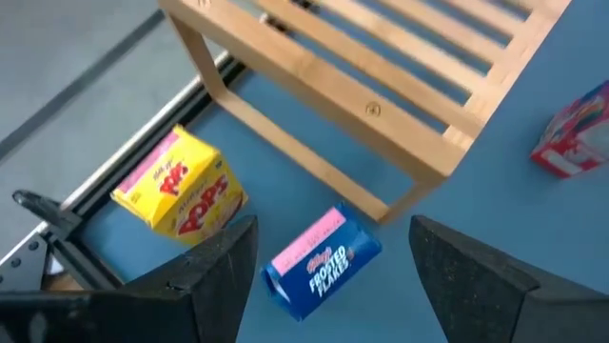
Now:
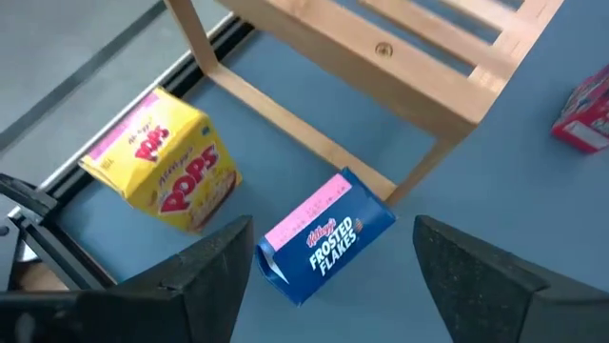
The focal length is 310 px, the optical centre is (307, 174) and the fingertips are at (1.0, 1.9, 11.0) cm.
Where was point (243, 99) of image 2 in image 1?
[249, 124]
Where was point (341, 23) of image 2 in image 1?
[337, 85]
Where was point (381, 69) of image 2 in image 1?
[369, 126]
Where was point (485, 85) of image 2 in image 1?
[457, 142]
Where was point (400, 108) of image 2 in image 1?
[386, 154]
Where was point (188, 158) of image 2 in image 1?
[203, 188]
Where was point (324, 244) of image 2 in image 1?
[321, 269]
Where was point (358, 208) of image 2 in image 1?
[350, 239]
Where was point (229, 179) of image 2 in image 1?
[237, 200]
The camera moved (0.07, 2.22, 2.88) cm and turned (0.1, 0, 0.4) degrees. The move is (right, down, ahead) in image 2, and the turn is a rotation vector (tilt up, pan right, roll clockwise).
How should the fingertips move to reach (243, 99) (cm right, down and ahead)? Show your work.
In image 1: (249, 124)
Lens distortion: small
Corrected for the turn = (249, 124) rotated by (-0.1, 0, -0.4) degrees = (249, 125)
Shift in y = 125 - 99 = 26 px
Pixels from centre = 125 - 174 = -49 px
Depth = (focal length * move down - pixels from centre * move ahead) / shift = (310 * 2.22 - (-49) * 2.88) / 26 = (688.2 - (-141.12)) / 26 = 829.32 / 26 = 31.9 cm
Right of the camera = (x - centre x) * depth / focal length = (243 - 307) * 31.9 / 310 = -6.6 cm
Down from the camera = (y - centre y) * depth / focal length = (99 - 174) * 31.9 / 310 = -7.7 cm
From the fingertips = (right, down, depth) - fingertips = (-6.6, -7.7, 31.9) - (1.0, 1.9, 11.0) = (-7.6, -9.6, 20.9) cm
Between the fingers? no
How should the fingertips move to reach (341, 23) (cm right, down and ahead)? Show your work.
In image 1: (337, 85)
Lens distortion: small
Corrected for the turn = (337, 85) rotated by (-0.1, 0, -0.4) degrees = (336, 85)
Shift in y = 85 - 23 = 62 px
Pixels from centre = 85 - 174 = -89 px
Depth = (focal length * move down - pixels from centre * move ahead) / shift = (310 * 2.22 - (-89) * 2.88) / 62 = (688.2 - (-256.32)) / 62 = 944.52 / 62 = 15.2 cm
Right of the camera = (x - centre x) * depth / focal length = (341 - 307) * 15.2 / 310 = 1.7 cm
Down from the camera = (y - centre y) * depth / focal length = (23 - 174) * 15.2 / 310 = -7.4 cm
From the fingertips = (right, down, depth) - fingertips = (1.7, -7.4, 15.2) - (1.0, 1.9, 11.0) = (0.7, -9.3, 4.2) cm
Between the fingers? no
